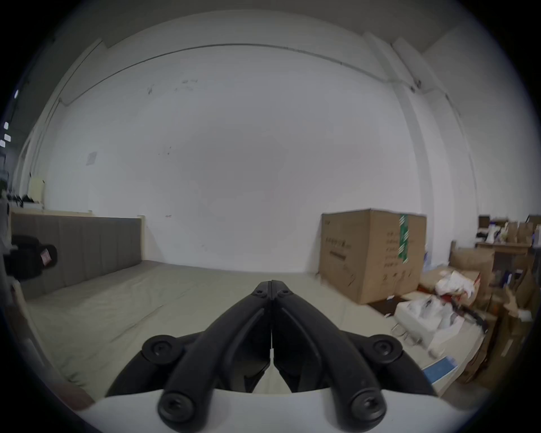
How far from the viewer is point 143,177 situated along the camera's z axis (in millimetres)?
1127

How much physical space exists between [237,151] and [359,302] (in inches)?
52.45

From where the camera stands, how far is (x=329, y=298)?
754 millimetres

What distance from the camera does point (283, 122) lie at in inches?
49.63

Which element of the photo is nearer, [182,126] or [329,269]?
[329,269]

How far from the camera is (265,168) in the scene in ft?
4.049

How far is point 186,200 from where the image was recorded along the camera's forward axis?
3.831ft

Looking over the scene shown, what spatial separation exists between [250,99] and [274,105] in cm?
23.8

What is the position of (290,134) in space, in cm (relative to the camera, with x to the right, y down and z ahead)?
(17.4, -71.1, 126.3)

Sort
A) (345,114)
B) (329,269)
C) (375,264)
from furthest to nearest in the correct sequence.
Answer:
(345,114)
(329,269)
(375,264)

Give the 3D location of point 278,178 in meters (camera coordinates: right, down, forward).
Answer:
(0.068, -0.307, 1.243)

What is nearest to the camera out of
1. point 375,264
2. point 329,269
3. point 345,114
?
point 375,264

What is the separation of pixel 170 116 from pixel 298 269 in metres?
1.842

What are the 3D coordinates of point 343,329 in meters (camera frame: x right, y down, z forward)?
(0.275, 0.424, 0.461)

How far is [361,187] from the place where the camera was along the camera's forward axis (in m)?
1.309

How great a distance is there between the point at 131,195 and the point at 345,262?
1807mm

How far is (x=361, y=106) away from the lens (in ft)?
4.410

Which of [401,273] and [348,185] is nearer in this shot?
[401,273]

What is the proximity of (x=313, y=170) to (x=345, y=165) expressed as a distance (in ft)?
1.065

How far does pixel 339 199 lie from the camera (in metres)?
1.288

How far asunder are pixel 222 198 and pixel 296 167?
2.095ft

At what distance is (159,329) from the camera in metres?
0.363

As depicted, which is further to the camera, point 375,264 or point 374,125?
point 374,125
